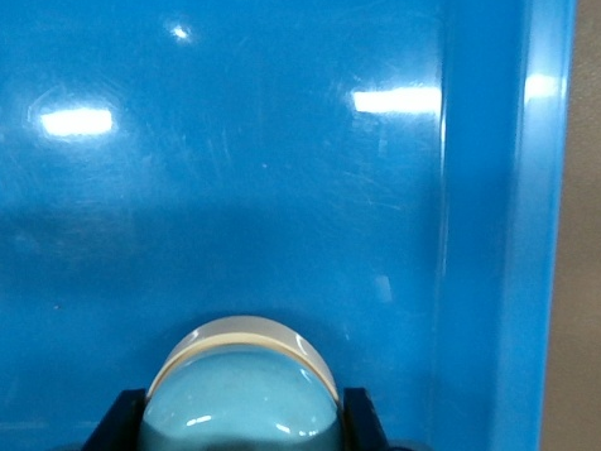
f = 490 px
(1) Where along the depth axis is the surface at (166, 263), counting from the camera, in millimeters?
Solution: 165 mm
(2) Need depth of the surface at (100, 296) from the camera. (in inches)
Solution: 6.6 in
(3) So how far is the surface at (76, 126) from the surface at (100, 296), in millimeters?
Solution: 58 mm
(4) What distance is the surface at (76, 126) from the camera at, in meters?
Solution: 0.160 m
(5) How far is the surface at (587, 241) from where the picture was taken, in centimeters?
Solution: 16.7 cm
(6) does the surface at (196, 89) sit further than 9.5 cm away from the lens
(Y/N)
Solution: Y
